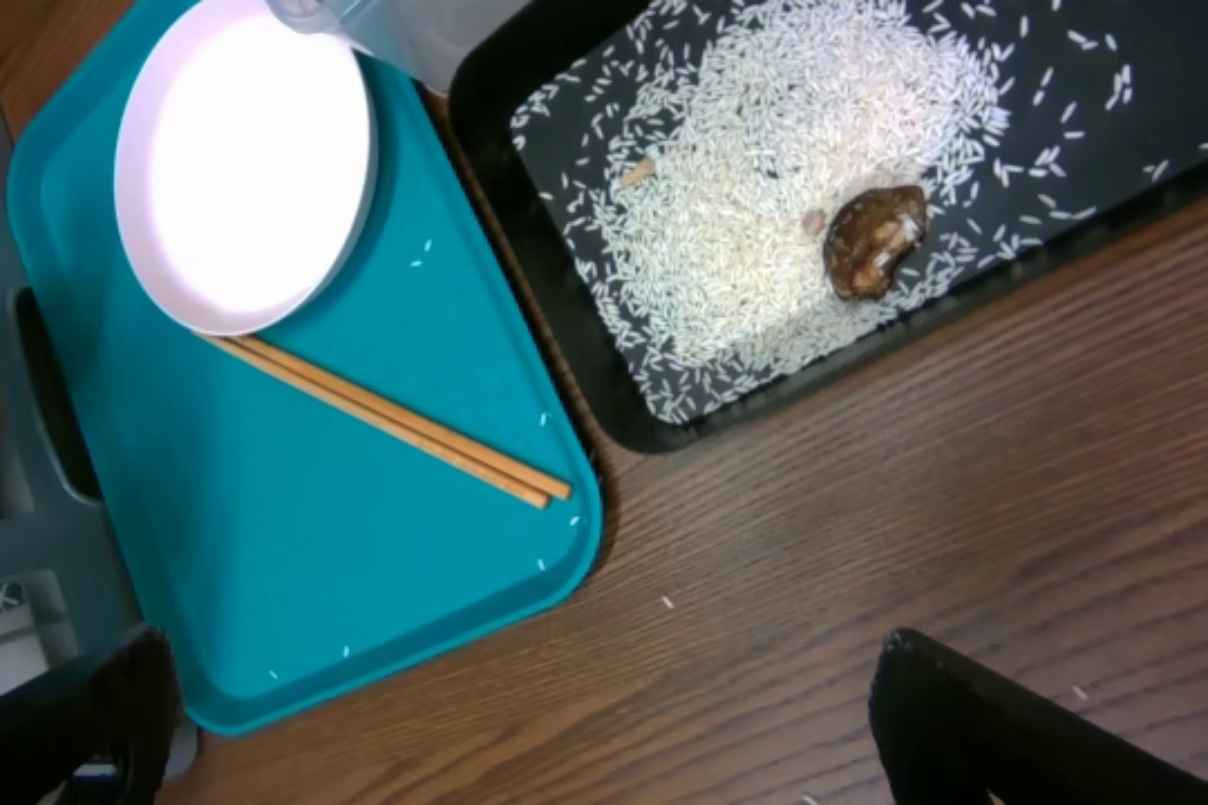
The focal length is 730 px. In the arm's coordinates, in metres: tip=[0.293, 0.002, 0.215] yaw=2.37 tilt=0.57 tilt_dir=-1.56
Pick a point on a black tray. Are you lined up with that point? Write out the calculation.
Black tray: pixel (1182, 103)
Spot straight below the gripper: (748, 469)
Error right in the image ≈ 0.135 m
Error up in the image ≈ 0.127 m
Image right, in the arm's axes = (cos(yaw), sin(yaw)) = (cos(2.37), sin(2.37)) = (-0.717, 0.697)
Image up, in the arm's axes = (-sin(yaw), cos(yaw)) = (-0.697, -0.717)
Move = error right × image right + error up × image up = 0.135 × (-0.717, 0.697) + 0.127 × (-0.697, -0.717) = (-0.185, 0.003) m
New position = tip + move = (0.293, 0.002) + (-0.185, 0.003) = (0.108, 0.005) m
Distance to move = √((-0.185)² + 0.003²) = 0.185 m
Lined up (within 0.02 m)? 0.185 ≥ 0.02, so no
